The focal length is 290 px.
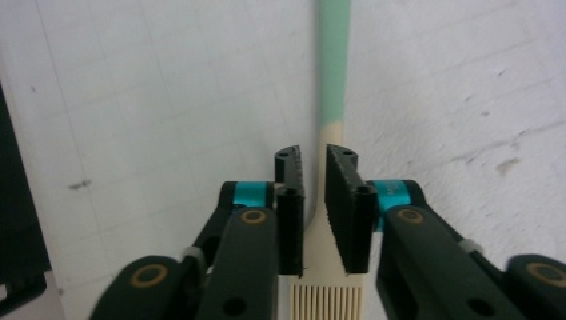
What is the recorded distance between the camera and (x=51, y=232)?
5.14 inches

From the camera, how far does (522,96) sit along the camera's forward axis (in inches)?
5.11

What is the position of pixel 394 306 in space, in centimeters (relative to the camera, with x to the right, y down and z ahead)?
(2.4, 3.2, 6.2)

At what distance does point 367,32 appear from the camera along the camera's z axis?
134 millimetres

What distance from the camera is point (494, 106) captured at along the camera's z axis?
130mm

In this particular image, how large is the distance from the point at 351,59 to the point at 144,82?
97 millimetres

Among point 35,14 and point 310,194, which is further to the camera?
point 35,14

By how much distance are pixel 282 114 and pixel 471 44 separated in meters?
0.093

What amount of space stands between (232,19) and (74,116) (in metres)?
0.087

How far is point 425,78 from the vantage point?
0.432ft

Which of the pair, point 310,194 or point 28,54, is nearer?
point 310,194

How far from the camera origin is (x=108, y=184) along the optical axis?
0.132 meters

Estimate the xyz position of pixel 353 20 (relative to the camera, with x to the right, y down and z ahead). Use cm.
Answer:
(3.3, -6.5, 13.4)

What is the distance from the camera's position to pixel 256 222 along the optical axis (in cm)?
6.4

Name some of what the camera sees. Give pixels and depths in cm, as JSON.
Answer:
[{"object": "spatula", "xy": [331, 60], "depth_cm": 13.3}]

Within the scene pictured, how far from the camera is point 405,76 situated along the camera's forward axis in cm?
13.2

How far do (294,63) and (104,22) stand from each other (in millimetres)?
93
